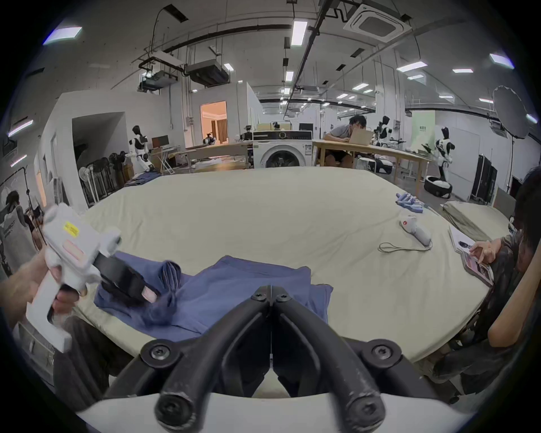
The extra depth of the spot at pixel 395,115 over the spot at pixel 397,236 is 3.77 meters.
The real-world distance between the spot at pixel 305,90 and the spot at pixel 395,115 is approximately 4.30 meters.
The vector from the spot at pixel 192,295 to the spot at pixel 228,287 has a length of 0.06 meters.
